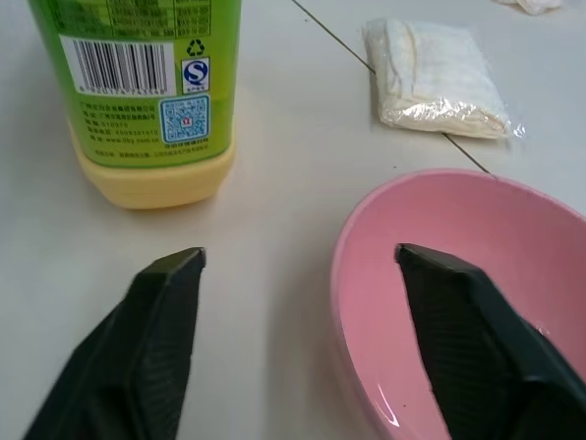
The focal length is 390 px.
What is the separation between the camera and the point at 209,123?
15.1cm

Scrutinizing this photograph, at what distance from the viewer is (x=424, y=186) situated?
16.2 cm

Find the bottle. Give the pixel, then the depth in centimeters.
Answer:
(149, 89), 13.0 centimeters

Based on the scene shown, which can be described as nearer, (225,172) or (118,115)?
(118,115)

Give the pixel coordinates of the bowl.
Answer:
(537, 250)

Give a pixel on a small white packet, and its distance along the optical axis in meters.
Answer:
(434, 78), 0.264 meters

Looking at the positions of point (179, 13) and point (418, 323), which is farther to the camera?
point (179, 13)

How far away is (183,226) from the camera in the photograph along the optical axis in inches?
7.35

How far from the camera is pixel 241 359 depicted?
0.517 feet

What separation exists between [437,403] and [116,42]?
0.422ft

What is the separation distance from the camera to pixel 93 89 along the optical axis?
0.417 ft

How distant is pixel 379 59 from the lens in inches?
10.91

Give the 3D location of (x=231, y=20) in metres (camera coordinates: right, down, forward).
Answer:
(-0.020, -0.065, 0.127)

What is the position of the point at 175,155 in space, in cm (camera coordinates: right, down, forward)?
(-4.7, -2.6, 15.4)

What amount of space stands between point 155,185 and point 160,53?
0.057 meters

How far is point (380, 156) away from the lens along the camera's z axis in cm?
24.1

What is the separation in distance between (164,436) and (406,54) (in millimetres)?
277

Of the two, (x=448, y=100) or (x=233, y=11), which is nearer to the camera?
(x=233, y=11)

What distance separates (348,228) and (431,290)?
5.7 centimetres

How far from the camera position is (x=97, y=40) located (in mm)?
115
